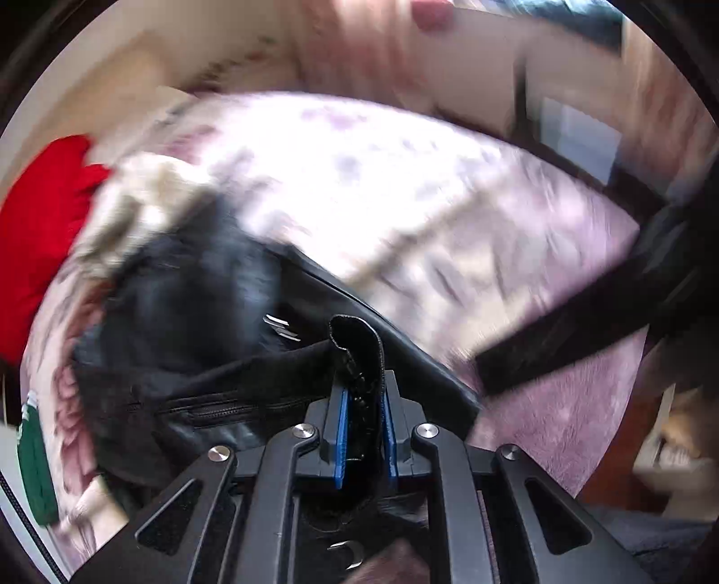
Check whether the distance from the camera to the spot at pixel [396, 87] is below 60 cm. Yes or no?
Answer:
No.
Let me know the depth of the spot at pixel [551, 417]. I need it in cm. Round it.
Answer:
I'd estimate 18 cm.
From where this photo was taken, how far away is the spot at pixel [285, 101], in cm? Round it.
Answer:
55 cm.
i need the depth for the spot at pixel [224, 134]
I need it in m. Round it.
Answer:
Close to 0.51 m.
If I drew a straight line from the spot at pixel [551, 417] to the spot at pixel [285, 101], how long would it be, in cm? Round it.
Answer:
roughly 80 cm
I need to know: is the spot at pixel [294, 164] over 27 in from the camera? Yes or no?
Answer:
No.
